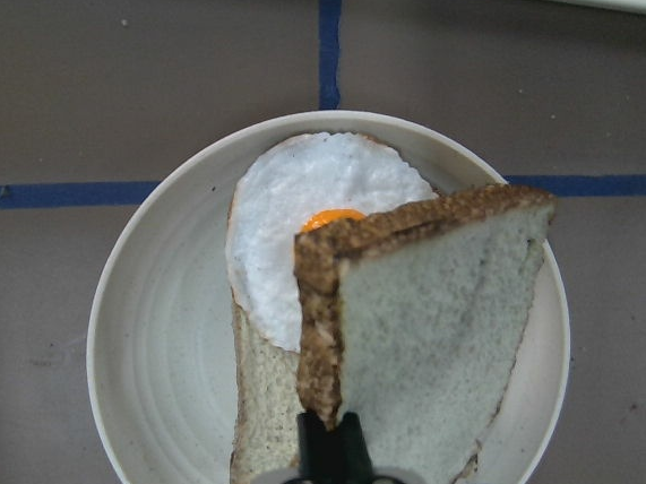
[request] The paler slice seen at (258,428), the plate seen at (140,360): which is nearer to the fingertips? Reply in plain English.
[reply] Closest is the paler slice.
[request] What movement along the gripper's own three axes takes its tips to the fried egg seen at (309,199), in mm? A rough figure will do. Reply in plain English.
[reply] Travel 4 mm left, 77 mm up and 51 mm forward.
